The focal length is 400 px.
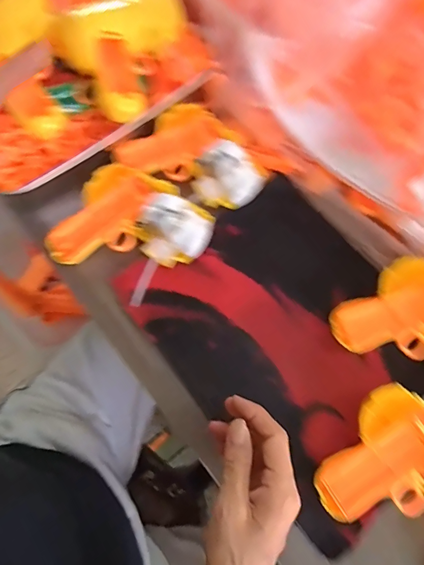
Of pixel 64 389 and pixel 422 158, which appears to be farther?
pixel 64 389

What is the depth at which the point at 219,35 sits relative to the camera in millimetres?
463

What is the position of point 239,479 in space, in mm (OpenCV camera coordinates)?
(19, 138, 277)

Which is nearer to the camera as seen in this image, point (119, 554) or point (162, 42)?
point (119, 554)

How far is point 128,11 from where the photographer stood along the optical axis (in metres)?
0.409

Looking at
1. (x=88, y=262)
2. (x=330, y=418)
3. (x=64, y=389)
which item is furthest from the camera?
(x=64, y=389)

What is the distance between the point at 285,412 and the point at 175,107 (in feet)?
1.158

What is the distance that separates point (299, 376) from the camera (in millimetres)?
393

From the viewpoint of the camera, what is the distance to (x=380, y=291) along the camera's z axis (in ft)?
1.285

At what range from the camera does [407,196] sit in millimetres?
388

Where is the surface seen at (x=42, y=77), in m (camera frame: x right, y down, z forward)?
(-0.174, -0.210, 0.409)

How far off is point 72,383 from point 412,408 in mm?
374

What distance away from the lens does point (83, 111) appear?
43.4 cm

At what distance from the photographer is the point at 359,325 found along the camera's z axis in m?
0.385

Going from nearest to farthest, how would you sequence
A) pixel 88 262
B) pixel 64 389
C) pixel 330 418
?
pixel 330 418 → pixel 88 262 → pixel 64 389

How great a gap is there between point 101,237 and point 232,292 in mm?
146

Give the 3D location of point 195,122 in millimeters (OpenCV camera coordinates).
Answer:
(-18, -182, 451)

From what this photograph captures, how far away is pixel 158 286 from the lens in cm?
40.7

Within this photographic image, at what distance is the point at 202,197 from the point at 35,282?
0.377 m

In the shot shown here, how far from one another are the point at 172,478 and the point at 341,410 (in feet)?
0.919

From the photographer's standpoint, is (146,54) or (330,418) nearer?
(330,418)

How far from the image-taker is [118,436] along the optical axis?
0.496m

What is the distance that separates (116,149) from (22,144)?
0.317 feet
